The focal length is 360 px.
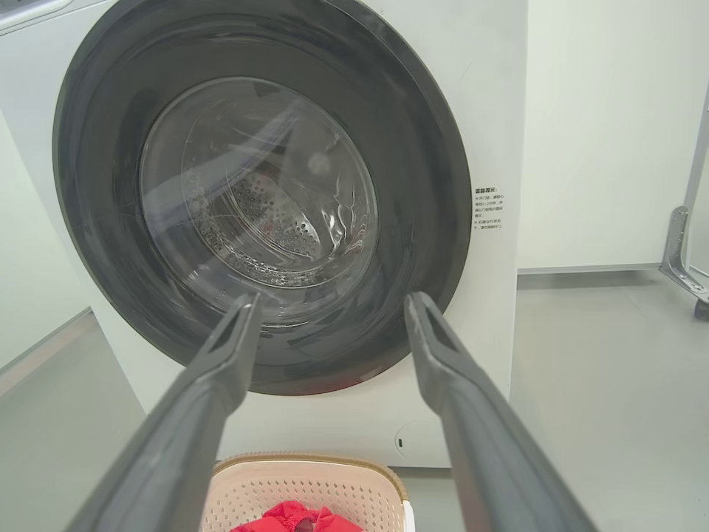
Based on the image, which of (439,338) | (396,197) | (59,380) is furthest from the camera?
(59,380)

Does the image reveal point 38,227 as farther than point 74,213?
Yes

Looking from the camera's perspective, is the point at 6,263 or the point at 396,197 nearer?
the point at 396,197

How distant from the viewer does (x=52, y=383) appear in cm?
108.5

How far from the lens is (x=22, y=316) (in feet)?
3.608

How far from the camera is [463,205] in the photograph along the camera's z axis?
38.7cm

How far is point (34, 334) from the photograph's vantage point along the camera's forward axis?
1.140 meters

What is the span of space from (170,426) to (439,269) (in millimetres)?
375

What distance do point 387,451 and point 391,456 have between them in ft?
0.041

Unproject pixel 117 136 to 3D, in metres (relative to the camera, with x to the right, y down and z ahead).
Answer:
(-0.271, -0.149, 0.417)

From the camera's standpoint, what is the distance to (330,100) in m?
0.381

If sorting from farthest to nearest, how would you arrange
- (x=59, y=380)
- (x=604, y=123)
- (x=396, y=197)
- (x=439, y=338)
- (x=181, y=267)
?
1. (x=59, y=380)
2. (x=604, y=123)
3. (x=181, y=267)
4. (x=396, y=197)
5. (x=439, y=338)

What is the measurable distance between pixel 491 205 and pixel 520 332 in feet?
2.174

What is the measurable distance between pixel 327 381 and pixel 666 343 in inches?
33.44

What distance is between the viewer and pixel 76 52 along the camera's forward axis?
0.360 m

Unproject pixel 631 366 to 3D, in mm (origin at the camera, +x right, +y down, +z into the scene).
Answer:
(615, 222, 786)

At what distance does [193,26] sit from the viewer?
0.345 metres

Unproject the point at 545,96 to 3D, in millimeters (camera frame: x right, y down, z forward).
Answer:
(458, -407, 901)

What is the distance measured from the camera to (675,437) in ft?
1.999

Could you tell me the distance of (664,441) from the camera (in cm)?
60.5

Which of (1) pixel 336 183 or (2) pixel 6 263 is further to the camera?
(2) pixel 6 263

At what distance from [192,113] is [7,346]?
116.5cm

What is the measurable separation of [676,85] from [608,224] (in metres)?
0.342
